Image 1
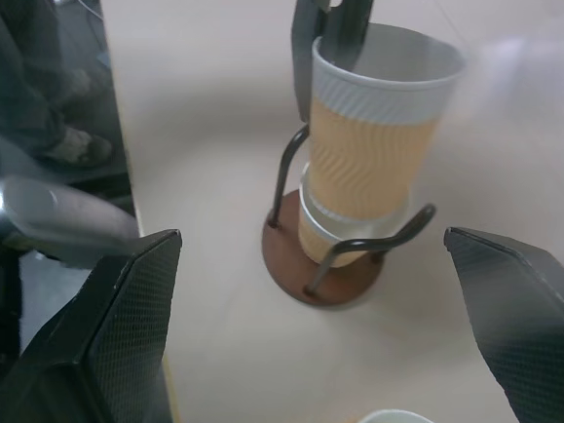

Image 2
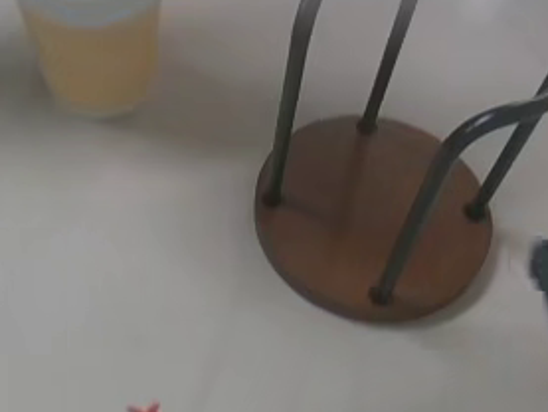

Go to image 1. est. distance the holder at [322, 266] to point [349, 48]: 5.4 in
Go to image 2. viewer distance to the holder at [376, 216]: 13.8 in
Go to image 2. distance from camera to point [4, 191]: 13.3 in
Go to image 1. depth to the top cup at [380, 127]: 6.4 in
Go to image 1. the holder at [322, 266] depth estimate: 10.1 in
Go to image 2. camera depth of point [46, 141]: 14.0 in
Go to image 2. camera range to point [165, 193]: 13.7 in
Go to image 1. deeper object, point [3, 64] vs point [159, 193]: Point [3, 64]
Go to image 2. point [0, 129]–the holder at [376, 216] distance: 7.0 in
